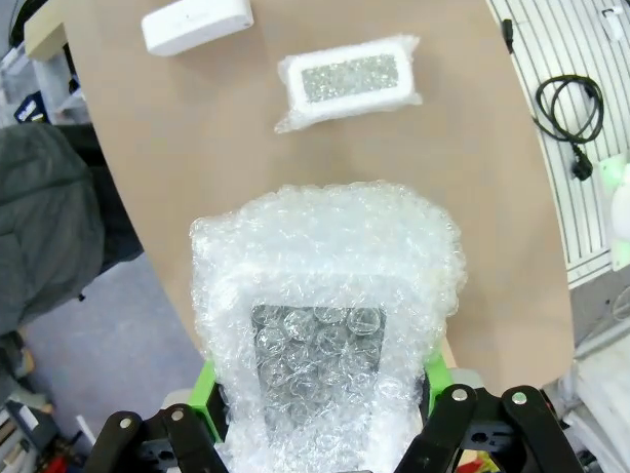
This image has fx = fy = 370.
Q: How far is the bare white unwrapped clock located at (196, 20) from me, looking through this camera, in centimetres?
A: The distance between the lens and the bare white unwrapped clock located at (196, 20) is 37.4 cm.
Q: Report the point-to-point distance between the spot at (77, 384) and the spot at (153, 30). Use centimetres.
A: The vector from the spot at (77, 384) to the spot at (153, 30) has a length of 224.6 cm.
Q: Determine the distance from the spot at (456, 452) to the bare white unwrapped clock located at (196, 20). Use centimetres.
A: The actual distance between the spot at (456, 452) and the bare white unwrapped clock located at (196, 20) is close to 46.2 cm.
Q: whats closer to the camera the spot at (161, 208) or the spot at (190, 20)
A: Of the spot at (161, 208) and the spot at (190, 20), the lower depth value goes to the spot at (190, 20).
Q: Please compare the spot at (268, 358) and the spot at (456, 452) and say which is nearer to the camera.
A: Of the spot at (268, 358) and the spot at (456, 452), the one in front from the camera's view is the spot at (456, 452).
Q: I need to know: is the spot at (153, 30) over 16 cm from the camera?
A: yes
Q: Which of the spot at (77, 384) or the spot at (528, 381) is the shorter distance from the camera?
A: Between the spot at (77, 384) and the spot at (528, 381), the one closer to the camera is the spot at (528, 381).
Q: What is the true 3D distance from the spot at (161, 208) to the spot at (190, 20), in centimetres?
A: The estimated distance from the spot at (190, 20) to the spot at (161, 208) is 26.8 cm.
